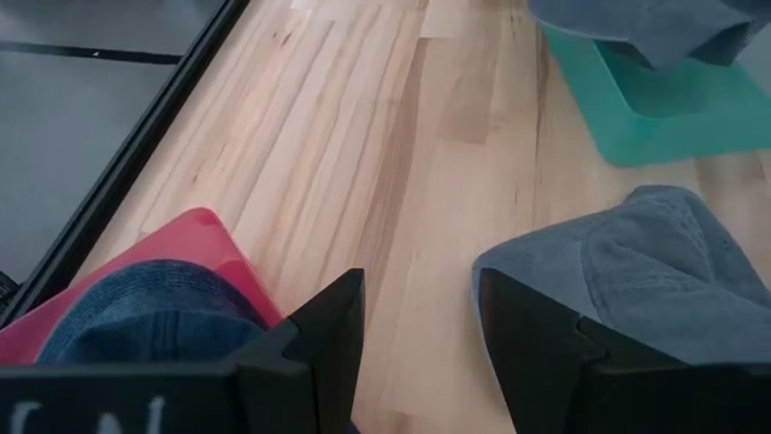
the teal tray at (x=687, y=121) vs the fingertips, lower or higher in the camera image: Higher
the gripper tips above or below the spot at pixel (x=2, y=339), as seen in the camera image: Above
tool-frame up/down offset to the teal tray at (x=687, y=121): Up by 27 millimetres
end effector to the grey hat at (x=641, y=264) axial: 130 millimetres
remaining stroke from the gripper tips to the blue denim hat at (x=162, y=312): 79 millimetres
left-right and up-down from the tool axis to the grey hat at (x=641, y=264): Right by 153 millimetres, down by 57 millimetres
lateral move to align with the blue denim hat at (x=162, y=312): Left by 130 millimetres
